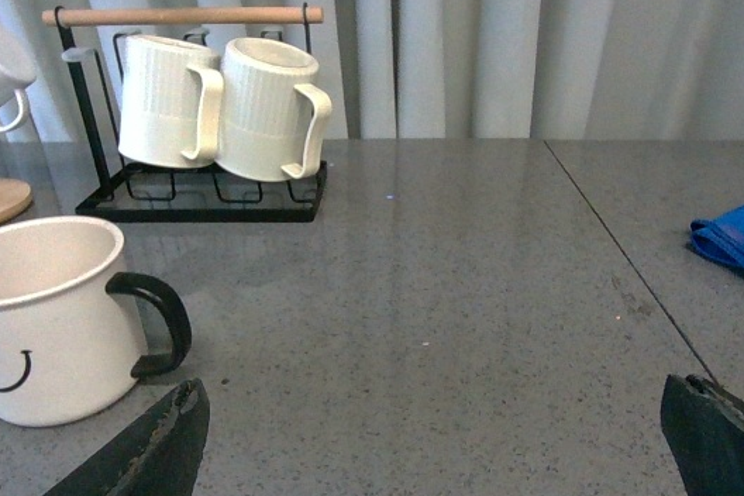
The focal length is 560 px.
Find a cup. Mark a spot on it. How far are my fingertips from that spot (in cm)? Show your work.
Where the fingertips would meet: pixel (416, 390), depth: about 10.0 cm
Cup: pixel (38, 320), depth: about 26.7 cm
Forward = object depth - fingertip depth = 26.7 - 10.0 = 16.7 cm
Right of the fingertips: about -16.8 cm
Down from the fingertips: about 0.4 cm
Distance = sqrt(forward^2 + right^2 + down^2) = sqrt(16.7^2 + (-16.8)^2 + 0.4^2) = 23.7 cm
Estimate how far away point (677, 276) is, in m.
0.437
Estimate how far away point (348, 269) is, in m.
0.453
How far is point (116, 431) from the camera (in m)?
0.304
